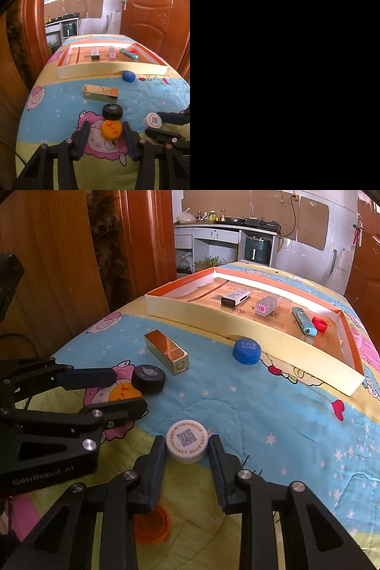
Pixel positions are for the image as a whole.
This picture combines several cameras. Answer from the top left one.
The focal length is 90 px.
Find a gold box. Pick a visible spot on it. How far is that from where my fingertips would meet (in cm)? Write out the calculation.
Where the fingertips would meet: pixel (106, 123), depth ≈ 13.1 cm
Gold box: pixel (100, 94), depth ≈ 14.5 cm
Forward = object depth − fingertip depth = 14.5 − 13.1 = 1.4 cm
Right of the fingertips ≈ -1.0 cm
Down from the fingertips ≈ -4.4 cm
Distance = √(forward² + right² + down²) = √(1.4² + (-1.0)² + (-4.4)²) = 4.7 cm
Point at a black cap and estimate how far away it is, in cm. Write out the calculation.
Location: (112, 111)
Opposite edges: (102, 111), (122, 113)
Apparent size = √((122 − 102)² + (113 − 111)²) = 20 px
Physical size ≈ 2.8 cm
Distance = focal length × physical size / apparent size = 90 × 2.8 / 20 = 12.6 cm
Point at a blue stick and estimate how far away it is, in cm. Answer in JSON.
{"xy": [128, 53], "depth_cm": 28.3}
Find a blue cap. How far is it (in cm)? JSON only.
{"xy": [128, 76], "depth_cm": 18.9}
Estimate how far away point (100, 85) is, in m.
0.181
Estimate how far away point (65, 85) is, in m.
0.173
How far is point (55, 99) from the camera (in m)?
0.149
